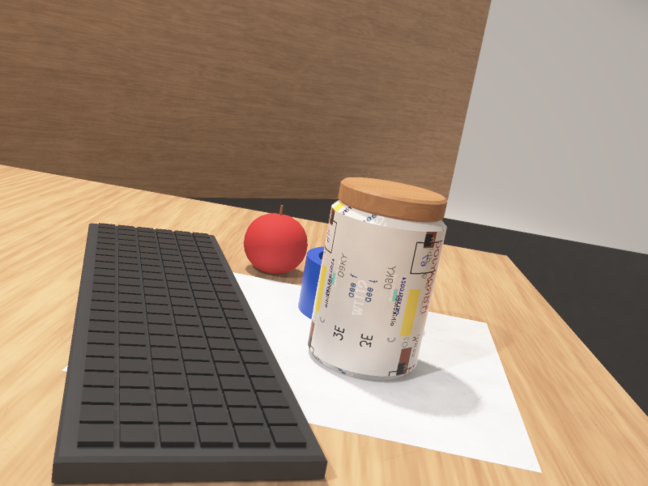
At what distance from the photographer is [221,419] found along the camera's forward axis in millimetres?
361

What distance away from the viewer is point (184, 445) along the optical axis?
0.33 metres

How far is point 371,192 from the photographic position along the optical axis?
45.5cm

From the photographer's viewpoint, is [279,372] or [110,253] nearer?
[279,372]

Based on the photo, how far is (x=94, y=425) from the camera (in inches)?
13.14

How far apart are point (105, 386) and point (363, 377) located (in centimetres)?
18.1

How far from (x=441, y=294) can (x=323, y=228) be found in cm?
26.3

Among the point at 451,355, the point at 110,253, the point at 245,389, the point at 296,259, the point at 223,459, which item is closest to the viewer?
the point at 223,459

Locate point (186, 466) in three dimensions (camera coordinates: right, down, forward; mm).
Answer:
(-65, 106, 327)

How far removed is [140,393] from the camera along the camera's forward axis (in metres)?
0.37

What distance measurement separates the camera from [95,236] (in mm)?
663

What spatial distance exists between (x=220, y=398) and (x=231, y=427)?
32 mm

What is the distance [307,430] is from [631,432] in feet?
0.80

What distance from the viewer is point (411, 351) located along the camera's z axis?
486 mm

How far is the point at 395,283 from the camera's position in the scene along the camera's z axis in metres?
0.46

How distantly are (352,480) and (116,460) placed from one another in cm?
12.0

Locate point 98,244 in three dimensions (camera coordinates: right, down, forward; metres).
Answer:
(-0.206, 0.001, 0.628)

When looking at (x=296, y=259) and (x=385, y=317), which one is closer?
(x=385, y=317)

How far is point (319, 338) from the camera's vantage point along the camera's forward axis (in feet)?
1.60

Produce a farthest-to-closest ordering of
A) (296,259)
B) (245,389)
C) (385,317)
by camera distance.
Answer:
(296,259), (385,317), (245,389)

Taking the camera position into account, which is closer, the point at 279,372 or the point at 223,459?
the point at 223,459

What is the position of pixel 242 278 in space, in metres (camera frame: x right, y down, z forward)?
(-0.078, 0.034, 0.660)

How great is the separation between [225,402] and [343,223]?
14.8 centimetres
